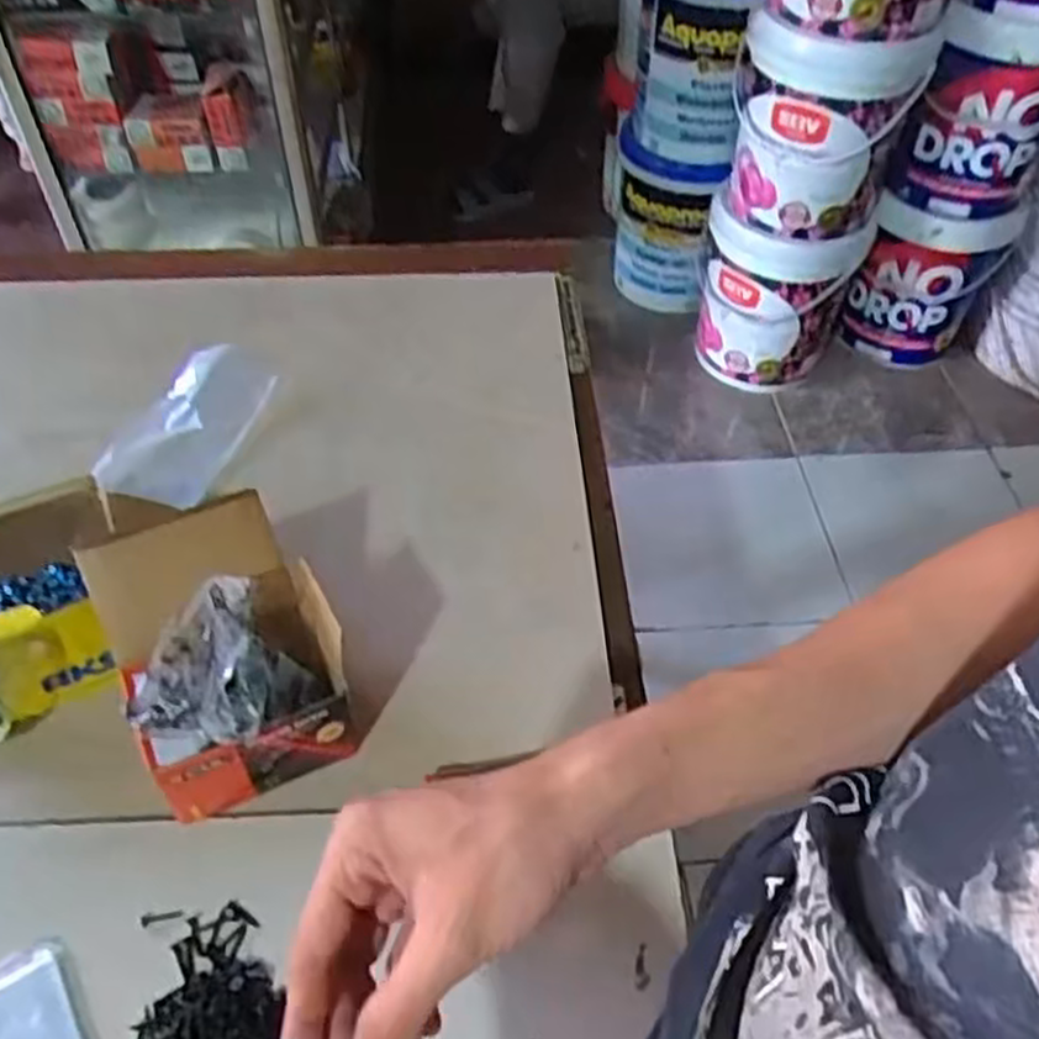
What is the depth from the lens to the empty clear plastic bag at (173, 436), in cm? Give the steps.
Edges: (244, 348), (110, 494)
Actual span across the line of sight ≈ 17.9 cm
Apparent span = √((244 - 110)² + (494 - 348)²) = 198 px
Focal length ≈ 950 px
Distance from the camera = focal length · actual span / apparent span = 950 · 17.9 / 198 = 85.9 cm
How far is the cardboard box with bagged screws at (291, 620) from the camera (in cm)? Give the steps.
Edges: (113, 502), (218, 815)
Actual span across the line of sight ≈ 21.2 cm
Apparent span = √((218 - 113)² + (815 - 502)²) = 330 px
Distance from the camera = focal length · actual span / apparent span = 950 · 21.2 / 330 = 61.0 cm
